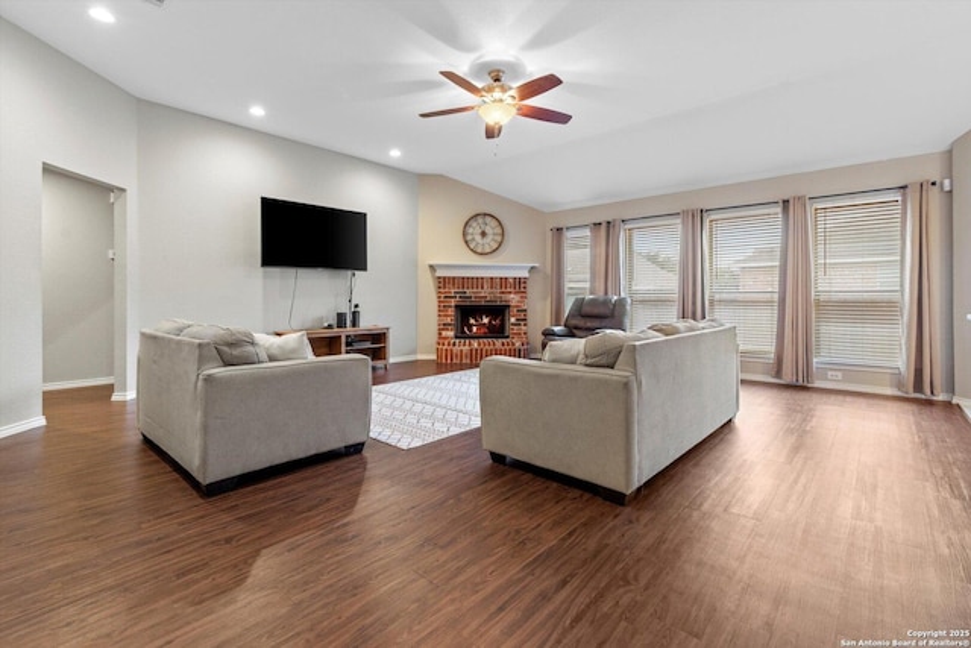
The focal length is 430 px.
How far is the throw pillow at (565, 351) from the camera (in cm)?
247.3
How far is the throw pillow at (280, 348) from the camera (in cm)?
265.2
